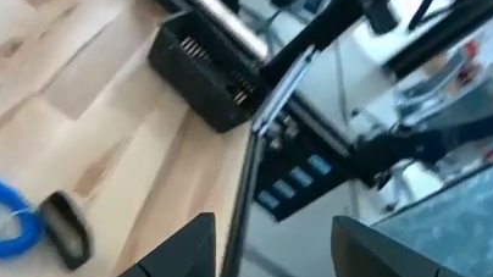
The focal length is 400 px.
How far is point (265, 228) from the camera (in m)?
1.911
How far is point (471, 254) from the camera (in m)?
1.780
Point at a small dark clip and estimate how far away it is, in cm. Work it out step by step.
Pixel: (65, 227)
Edges: (48, 197), (86, 261)
Size in pixels = √((86 - 48)² + (261 - 197)²) = 74 px
Real size ≈ 5.4 cm
Depth = focal length · real size / size in pixels = 400 · 5.4 / 74 = 29.2 cm
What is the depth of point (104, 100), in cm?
39.4
